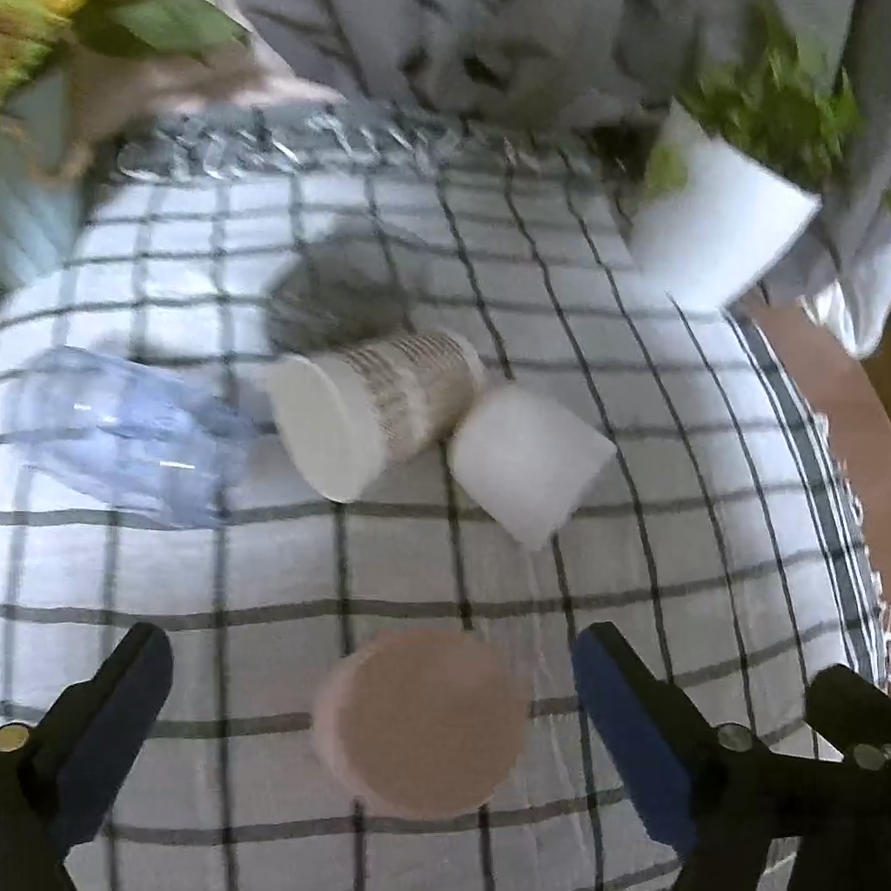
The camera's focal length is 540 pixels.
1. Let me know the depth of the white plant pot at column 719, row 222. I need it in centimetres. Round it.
30 centimetres
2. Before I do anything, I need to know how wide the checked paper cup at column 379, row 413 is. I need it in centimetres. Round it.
6 centimetres
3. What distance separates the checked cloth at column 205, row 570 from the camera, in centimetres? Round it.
26 centimetres
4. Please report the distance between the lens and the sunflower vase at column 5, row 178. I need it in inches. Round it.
10 inches
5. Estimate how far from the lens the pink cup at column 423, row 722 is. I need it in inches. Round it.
5 inches
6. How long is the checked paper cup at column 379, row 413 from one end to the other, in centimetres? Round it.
10 centimetres
